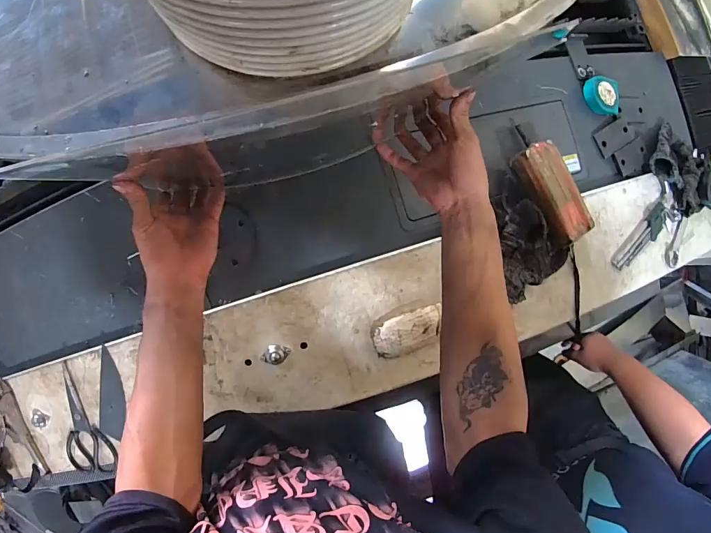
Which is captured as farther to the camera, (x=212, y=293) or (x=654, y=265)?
(x=654, y=265)

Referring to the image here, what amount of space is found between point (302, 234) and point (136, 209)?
315 mm

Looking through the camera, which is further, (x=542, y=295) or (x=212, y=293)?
(x=542, y=295)

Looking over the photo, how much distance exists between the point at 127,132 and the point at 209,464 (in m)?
0.48

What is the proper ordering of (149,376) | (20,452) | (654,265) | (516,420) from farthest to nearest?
(654,265), (20,452), (516,420), (149,376)

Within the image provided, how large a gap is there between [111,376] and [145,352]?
0.32 m

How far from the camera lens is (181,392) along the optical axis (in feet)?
1.17

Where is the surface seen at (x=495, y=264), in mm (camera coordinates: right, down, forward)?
(142, -3, 419)

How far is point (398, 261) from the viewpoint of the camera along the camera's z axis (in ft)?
2.16

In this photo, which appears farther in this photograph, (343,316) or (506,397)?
(343,316)

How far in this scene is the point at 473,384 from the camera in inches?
15.67

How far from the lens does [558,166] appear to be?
652 mm

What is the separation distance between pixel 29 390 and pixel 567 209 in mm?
991

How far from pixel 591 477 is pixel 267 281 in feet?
1.81

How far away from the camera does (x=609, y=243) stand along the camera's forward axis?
722 millimetres

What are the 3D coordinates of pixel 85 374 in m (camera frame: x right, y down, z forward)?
(-0.443, 0.177, 0.595)

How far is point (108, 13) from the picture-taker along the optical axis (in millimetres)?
202

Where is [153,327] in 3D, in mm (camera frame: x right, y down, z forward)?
(-187, 56, 367)

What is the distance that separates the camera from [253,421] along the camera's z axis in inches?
22.47

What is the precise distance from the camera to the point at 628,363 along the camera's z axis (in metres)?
0.68

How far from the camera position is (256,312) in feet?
2.07

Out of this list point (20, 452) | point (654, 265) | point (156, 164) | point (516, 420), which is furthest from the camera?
point (654, 265)

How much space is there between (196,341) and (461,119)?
34.8 centimetres
